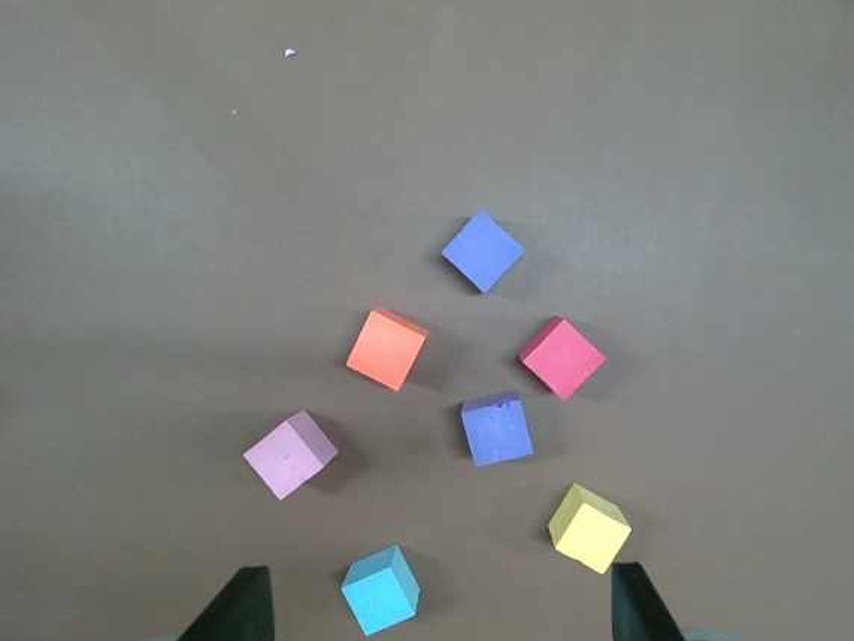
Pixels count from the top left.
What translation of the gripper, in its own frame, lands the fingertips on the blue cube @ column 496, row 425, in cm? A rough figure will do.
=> The hand-frame displacement from the fingertips to the blue cube @ column 496, row 425 is 3 cm to the right, 5 cm down and 42 cm forward.
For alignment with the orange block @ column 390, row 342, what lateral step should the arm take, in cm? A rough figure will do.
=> Roughly 8 cm to the left for the orange block @ column 390, row 342.
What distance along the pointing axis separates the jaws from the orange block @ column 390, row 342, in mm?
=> The orange block @ column 390, row 342 is 418 mm ahead.
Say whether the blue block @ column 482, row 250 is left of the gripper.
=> no
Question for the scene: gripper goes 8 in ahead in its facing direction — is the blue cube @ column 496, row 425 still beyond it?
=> yes
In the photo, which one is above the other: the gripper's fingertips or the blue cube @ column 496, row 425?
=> In the photo, the blue cube @ column 496, row 425 is above the gripper's fingertips.
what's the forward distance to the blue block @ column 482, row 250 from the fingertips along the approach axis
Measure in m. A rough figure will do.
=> Roughly 0.42 m.
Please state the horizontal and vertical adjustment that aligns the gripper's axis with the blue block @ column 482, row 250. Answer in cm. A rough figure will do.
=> To line the gripper up with the blue block @ column 482, row 250 in its own frame, it should move 2 cm to the right and 12 cm up.
